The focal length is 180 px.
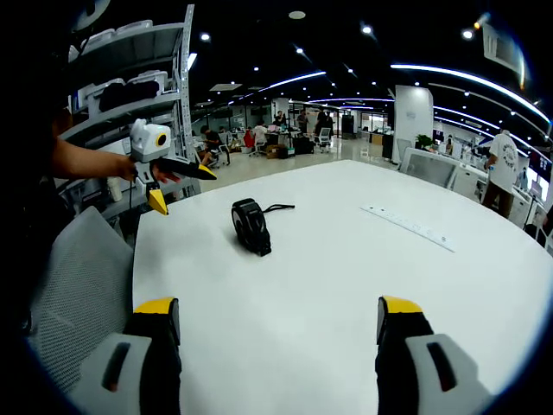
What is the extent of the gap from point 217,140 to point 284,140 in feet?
6.440

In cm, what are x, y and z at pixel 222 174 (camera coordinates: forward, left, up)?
(377.6, 124.5, 85.2)

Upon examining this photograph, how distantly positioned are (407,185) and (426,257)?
0.511m

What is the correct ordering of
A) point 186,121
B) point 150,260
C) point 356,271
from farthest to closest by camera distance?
point 186,121 > point 150,260 > point 356,271

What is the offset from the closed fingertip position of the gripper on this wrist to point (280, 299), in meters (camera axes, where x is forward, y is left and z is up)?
(0.114, 0.003, -0.060)

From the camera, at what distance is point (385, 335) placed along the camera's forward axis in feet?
0.216

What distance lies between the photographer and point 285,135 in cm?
505.0

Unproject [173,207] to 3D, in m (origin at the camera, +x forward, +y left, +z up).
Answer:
(0.547, 0.362, 0.019)

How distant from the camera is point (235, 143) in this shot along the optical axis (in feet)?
18.125

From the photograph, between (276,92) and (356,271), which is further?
(276,92)

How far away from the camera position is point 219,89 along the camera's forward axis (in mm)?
4729

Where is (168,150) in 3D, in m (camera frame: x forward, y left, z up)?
(0.307, 0.225, 0.129)

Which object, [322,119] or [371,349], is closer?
[371,349]

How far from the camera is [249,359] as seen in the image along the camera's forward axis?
6.25 inches

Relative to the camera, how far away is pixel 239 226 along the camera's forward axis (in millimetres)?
343

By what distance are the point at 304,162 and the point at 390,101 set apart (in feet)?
12.909

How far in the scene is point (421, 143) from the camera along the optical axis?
2513 millimetres

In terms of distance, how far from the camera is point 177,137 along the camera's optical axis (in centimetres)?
105.8

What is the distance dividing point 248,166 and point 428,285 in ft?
14.050

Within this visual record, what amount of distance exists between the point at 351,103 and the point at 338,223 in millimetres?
6726

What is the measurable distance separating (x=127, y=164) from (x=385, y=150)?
243.16 inches

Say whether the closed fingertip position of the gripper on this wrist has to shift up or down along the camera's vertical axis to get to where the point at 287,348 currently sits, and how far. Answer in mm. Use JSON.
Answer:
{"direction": "down", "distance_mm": 96}

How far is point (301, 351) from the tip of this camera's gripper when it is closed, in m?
0.108

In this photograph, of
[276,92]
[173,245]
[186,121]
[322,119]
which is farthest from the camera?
[276,92]

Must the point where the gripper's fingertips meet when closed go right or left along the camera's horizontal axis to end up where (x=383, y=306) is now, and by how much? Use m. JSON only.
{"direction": "right", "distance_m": 0.060}

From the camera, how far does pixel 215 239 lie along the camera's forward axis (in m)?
0.377

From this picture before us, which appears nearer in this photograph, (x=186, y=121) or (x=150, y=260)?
(x=150, y=260)
